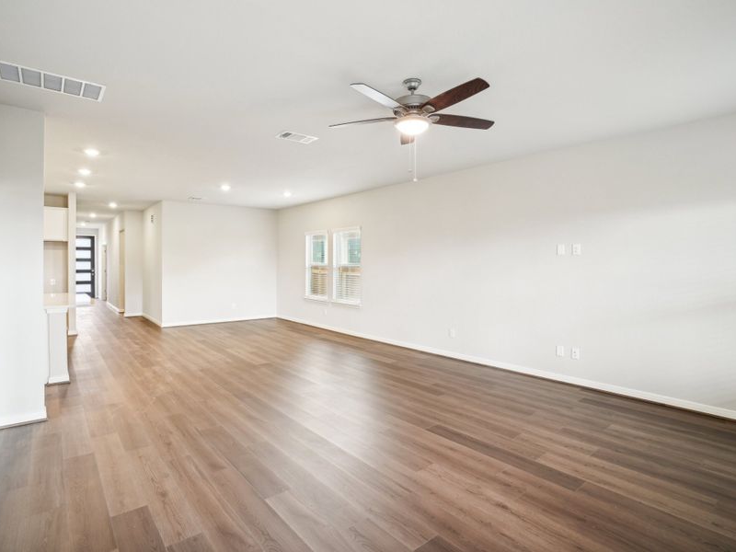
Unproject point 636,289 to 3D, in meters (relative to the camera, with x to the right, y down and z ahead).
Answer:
(2.79, 0.14, 4.17)

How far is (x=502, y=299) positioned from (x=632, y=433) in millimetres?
2190

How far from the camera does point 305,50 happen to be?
2.45 m

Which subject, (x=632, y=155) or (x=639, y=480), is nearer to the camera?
(x=639, y=480)

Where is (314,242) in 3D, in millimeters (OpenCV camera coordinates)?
(-1224, -756, 8631)

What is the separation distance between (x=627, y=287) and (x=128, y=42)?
4882 mm

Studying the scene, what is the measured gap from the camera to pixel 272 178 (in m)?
6.02

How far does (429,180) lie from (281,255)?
15.4ft

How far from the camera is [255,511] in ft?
6.99

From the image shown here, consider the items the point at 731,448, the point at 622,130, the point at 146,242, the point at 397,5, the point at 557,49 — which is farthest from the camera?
the point at 146,242

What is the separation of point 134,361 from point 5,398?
2.18m

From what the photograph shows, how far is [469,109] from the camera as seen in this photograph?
3.43 metres

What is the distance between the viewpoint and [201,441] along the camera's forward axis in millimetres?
2964

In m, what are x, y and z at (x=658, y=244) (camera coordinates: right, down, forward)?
(2.91, -0.32, 4.03)

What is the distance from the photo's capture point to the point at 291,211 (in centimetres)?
913

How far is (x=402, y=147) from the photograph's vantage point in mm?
4543

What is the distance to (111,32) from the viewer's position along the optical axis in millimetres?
2214

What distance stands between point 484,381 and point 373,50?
3.73 m

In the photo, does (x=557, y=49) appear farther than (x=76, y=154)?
No

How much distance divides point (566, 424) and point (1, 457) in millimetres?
4419

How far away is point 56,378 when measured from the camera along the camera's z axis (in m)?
4.30

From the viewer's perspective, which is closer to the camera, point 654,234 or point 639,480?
point 639,480

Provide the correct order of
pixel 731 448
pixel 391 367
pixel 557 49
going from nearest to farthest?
pixel 557 49
pixel 731 448
pixel 391 367
